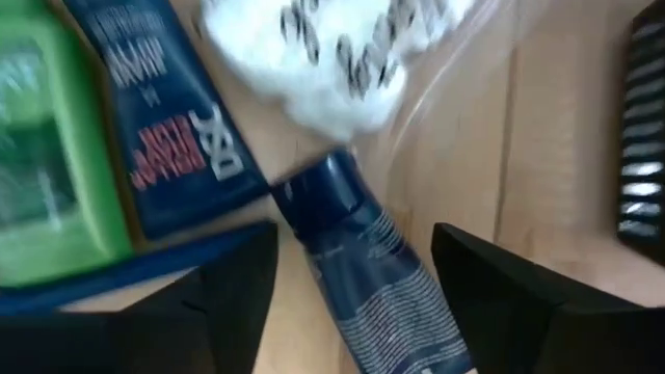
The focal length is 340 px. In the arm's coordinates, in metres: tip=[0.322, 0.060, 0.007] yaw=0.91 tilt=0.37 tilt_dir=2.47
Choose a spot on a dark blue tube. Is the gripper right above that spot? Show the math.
Dark blue tube: at (370, 259)
Spot straight below the gripper: (363, 243)
Offset right in the image ≈ 0.000 m
Offset up in the image ≈ -0.004 m
Image right, in the arm's axes = (cos(yaw), sin(yaw)) = (cos(0.91), sin(0.91)) = (0.614, 0.790)
Image up, in the arm's axes = (-sin(yaw), cos(yaw)) = (-0.790, 0.614)
Move = offset right × image right + offset up × image up = 0.000 × (0.614, 0.790) + (-0.004) × (-0.790, 0.614) = (0.003, -0.002) m
New position = tip + move = (0.322, 0.060) + (0.003, -0.002) = (0.325, 0.058) m
Length of the move = √(0.003² + (-0.002)²) = 0.004 m
Lined up (within 0.02 m)? 0.004 < 0.02, so yes
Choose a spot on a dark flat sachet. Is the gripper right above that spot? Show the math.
Dark flat sachet: at (170, 114)
Spot straight below the gripper: (363, 243)
Offset right in the image ≈ -0.061 m
Offset up in the image ≈ 0.040 m
Image right, in the arm's axes = (cos(yaw), sin(yaw)) = (cos(0.91), sin(0.91)) = (0.614, 0.790)
Image up, in the arm's axes = (-sin(yaw), cos(yaw)) = (-0.790, 0.614)
Move = offset right × image right + offset up × image up = -0.061 × (0.614, 0.790) + 0.040 × (-0.790, 0.614) = (-0.069, -0.024) m
New position = tip + move = (0.322, 0.060) + (-0.069, -0.024) = (0.253, 0.036) m
Length of the move = √((-0.069)² + (-0.024)²) = 0.073 m
Lined up (within 0.02 m)? 0.073 ≥ 0.02, so no
